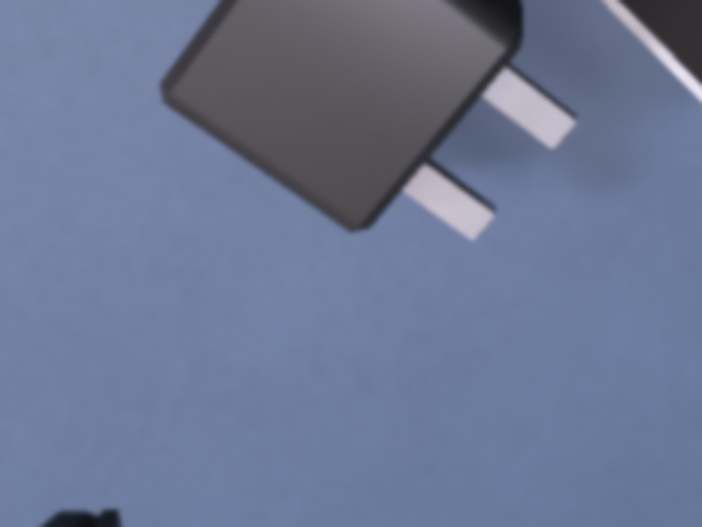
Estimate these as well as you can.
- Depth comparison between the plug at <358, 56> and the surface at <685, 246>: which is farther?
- The surface at <685, 246>
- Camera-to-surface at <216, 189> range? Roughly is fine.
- 25 cm
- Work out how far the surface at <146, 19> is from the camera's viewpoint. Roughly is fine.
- 24 cm
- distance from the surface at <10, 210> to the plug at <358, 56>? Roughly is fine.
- 8 cm
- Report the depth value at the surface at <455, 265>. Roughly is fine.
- 26 cm
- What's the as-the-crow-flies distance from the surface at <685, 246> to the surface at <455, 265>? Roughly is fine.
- 4 cm
